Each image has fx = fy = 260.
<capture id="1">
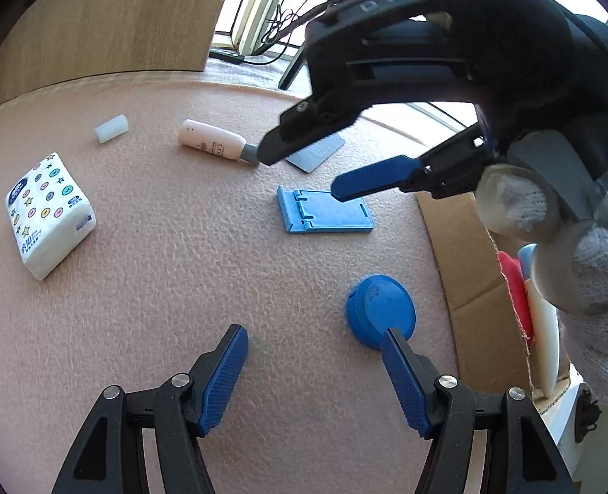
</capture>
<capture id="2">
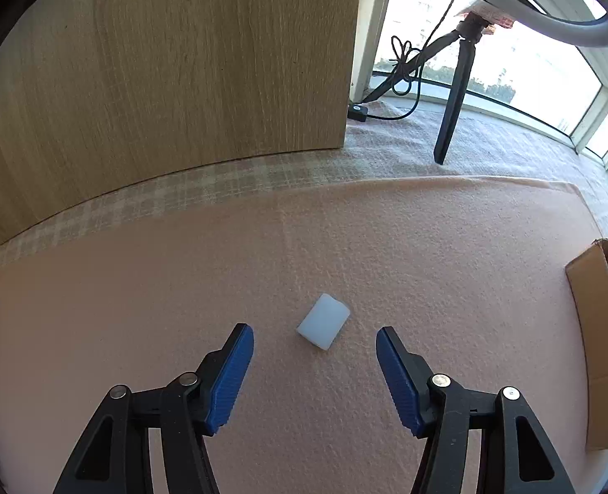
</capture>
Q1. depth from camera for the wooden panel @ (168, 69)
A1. 15.3 centimetres.

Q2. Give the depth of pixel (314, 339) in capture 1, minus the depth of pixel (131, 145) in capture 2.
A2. -4.8 centimetres.

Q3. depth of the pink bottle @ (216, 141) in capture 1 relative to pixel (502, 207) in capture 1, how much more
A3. 9.1 centimetres.

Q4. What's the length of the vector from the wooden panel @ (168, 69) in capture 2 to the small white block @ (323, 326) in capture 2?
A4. 23.4 centimetres.

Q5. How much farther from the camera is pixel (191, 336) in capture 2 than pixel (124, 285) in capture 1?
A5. 3.3 centimetres.

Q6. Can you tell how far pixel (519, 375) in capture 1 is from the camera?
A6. 11.2 centimetres.

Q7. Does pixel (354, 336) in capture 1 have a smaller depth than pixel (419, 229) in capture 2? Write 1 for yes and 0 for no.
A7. 1

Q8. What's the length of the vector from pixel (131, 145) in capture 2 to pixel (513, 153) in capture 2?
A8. 54.8 centimetres.

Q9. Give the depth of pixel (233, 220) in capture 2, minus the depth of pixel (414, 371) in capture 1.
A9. 12.1 centimetres.

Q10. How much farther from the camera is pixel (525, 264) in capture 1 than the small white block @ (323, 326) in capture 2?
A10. 3.7 centimetres.

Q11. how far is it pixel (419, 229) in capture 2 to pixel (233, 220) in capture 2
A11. 15.5 centimetres.

